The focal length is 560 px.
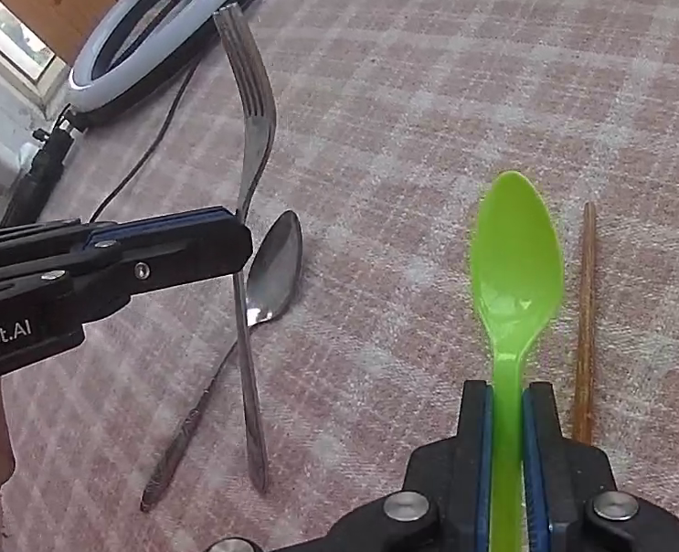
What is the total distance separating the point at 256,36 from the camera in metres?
0.38

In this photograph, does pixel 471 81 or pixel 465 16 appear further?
pixel 465 16

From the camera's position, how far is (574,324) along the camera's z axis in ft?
0.58

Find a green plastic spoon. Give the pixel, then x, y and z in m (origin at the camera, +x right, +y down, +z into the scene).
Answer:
[517, 262], at (0.041, -0.003, 0.126)

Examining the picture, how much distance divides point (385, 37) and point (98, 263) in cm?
21.9

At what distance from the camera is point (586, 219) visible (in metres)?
0.19

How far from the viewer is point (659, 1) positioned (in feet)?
0.68

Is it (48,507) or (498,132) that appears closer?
(498,132)

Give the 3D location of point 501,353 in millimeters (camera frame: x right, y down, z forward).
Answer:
(36, 18, 121)

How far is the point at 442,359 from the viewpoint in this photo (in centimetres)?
20.0

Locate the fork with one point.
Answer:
(256, 122)

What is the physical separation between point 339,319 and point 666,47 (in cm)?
18.4

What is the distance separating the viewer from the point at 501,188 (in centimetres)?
13.0

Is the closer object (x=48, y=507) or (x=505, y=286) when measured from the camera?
(x=505, y=286)

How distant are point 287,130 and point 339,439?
17.5 centimetres

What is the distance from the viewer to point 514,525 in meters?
0.11

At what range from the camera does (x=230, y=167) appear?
32.4 centimetres

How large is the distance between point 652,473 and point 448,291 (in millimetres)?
101

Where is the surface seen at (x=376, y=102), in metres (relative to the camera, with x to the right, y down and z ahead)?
(0.017, -0.088, 0.278)
